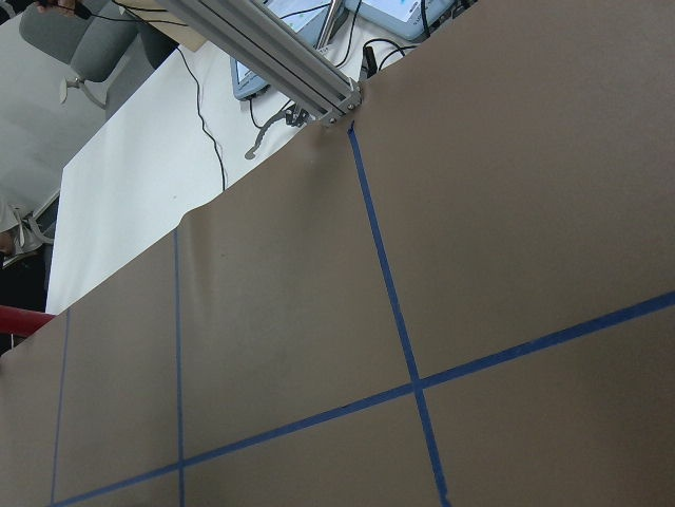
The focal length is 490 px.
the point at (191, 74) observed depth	123.8 cm
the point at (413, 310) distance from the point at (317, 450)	19.4 cm
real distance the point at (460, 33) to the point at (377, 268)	29.8 cm
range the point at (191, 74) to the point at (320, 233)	81.4 cm
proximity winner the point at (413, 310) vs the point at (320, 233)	the point at (413, 310)
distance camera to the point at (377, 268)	56.5 cm
